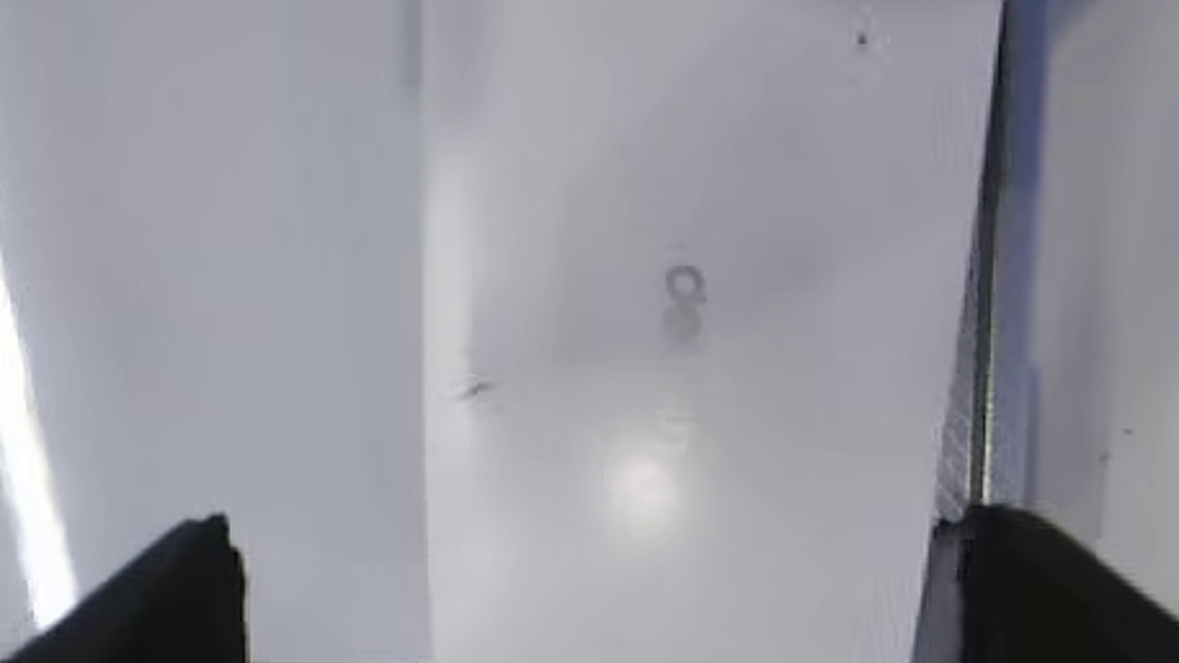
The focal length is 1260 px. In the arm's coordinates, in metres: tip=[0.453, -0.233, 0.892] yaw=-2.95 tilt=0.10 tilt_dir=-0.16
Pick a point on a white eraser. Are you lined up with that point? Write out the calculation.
White eraser: at (705, 246)
Spot straight below the gripper: (614, 446)
Gap right in the image ≈ 0.010 m
Gap up in the image ≈ 0.025 m
Image right, in the arm's axes = (cos(yaw), sin(yaw)) = (cos(-2.95), sin(-2.95)) = (-0.982, -0.190)
Image up, in the arm's axes = (-sin(yaw), cos(yaw)) = (0.190, -0.982)
Move = gap right * image right + gap up * image up = 0.010 * (-0.982, -0.190) + 0.025 * (0.190, -0.982) = (-0.005, -0.026) m
Target = tip + move = (0.453, -0.233) + (-0.005, -0.026) = (0.448, -0.259) m
Distance to move = sqrt((-0.005)^2 + (-0.026)^2) = 0.026 m
Lined up (within 0.02 m)? 0.026 >= 0.02, so no
